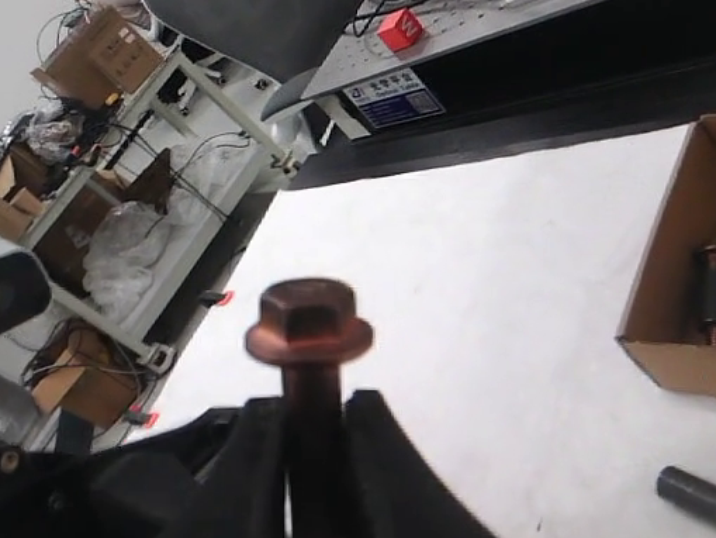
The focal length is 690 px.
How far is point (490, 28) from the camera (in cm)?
61.5
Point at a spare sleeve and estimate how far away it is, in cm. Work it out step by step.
Location: (701, 495)
Opposite edges: (693, 516), (709, 482)
Span in the image = √((709 − 693)² + (516 − 482)²) = 38 px
True span ≈ 1.6 cm
Depth = focal length × true span ÷ span in the image = 690 × 1.6 ÷ 38 = 29.1 cm
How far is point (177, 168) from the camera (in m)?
2.681
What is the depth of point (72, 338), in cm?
253.6
